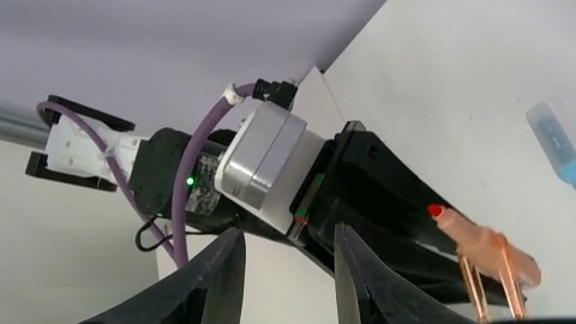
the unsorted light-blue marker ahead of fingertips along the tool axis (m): 0.213
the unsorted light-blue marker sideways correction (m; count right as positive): +0.254
